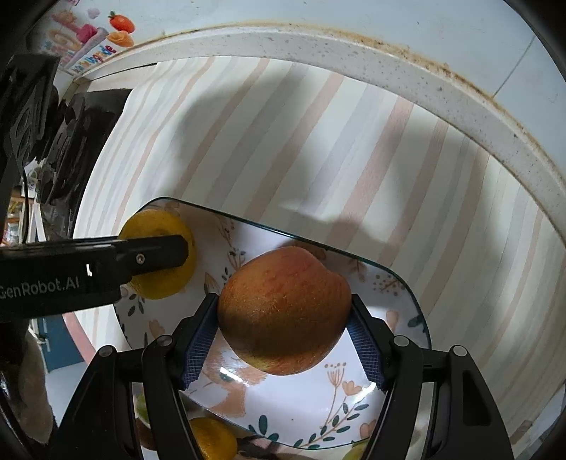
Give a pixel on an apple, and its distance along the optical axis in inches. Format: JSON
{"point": [283, 311], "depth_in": 3}

